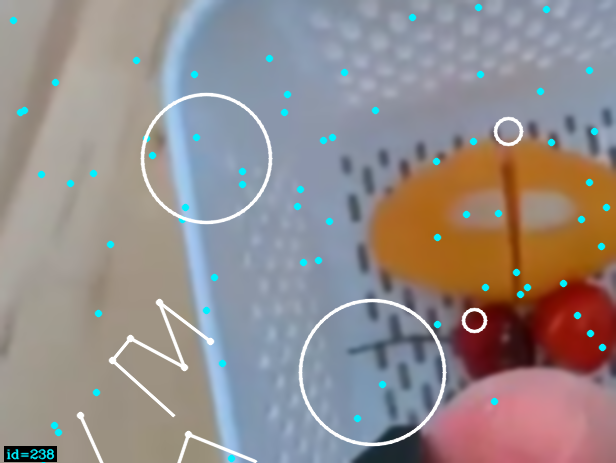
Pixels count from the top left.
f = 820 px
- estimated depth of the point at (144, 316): 25 centimetres
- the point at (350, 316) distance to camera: 24 centimetres
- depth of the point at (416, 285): 22 centimetres
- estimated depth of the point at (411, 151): 24 centimetres
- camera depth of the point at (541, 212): 20 centimetres
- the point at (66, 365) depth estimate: 25 centimetres
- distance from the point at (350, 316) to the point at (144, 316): 6 centimetres
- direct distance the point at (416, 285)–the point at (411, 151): 4 centimetres
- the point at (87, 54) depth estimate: 26 centimetres
